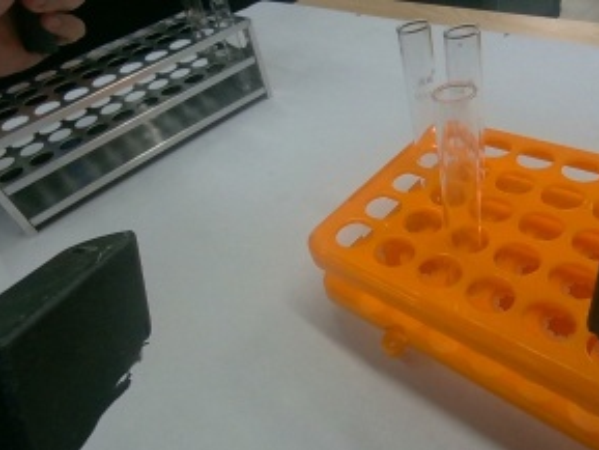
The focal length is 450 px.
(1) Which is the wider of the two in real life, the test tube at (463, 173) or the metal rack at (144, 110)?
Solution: the metal rack
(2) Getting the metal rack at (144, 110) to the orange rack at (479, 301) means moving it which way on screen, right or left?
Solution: right
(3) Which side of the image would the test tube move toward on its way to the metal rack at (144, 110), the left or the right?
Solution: left
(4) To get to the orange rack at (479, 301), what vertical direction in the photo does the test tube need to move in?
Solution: down
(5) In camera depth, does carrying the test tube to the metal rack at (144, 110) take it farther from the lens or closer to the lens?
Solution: farther
